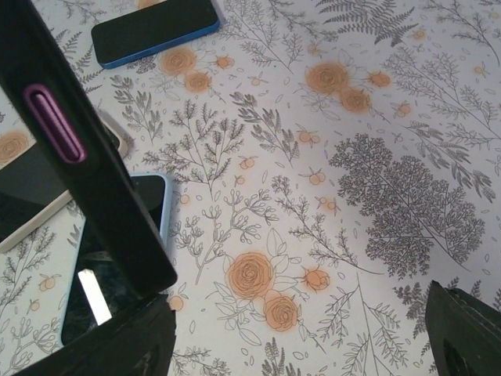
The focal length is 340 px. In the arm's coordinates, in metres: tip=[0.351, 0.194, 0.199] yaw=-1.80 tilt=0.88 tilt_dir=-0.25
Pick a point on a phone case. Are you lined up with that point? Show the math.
Phone case: at (6, 27)
Where the gripper would land, going straight down: (306, 335)
Gap right in the picture ≈ -0.063 m
Gap up in the picture ≈ 0.051 m
Picture right, in the arm's axes = (cos(yaw), sin(yaw)) = (cos(-1.80), sin(-1.80)) = (-0.227, -0.974)
Picture up, in the arm's axes = (-sin(yaw), cos(yaw)) = (0.974, -0.227)
Move = gap right * picture right + gap up * picture up = -0.063 * (-0.227, -0.974) + 0.051 * (0.974, -0.227) = (0.064, 0.050) m
New position = tip + move = (0.351, 0.194) + (0.064, 0.050) = (0.415, 0.244) m
Length of the move = sqrt(0.064^2 + 0.050^2) = 0.081 m
Lined up (within 0.02 m)? 0.081 >= 0.02, so no
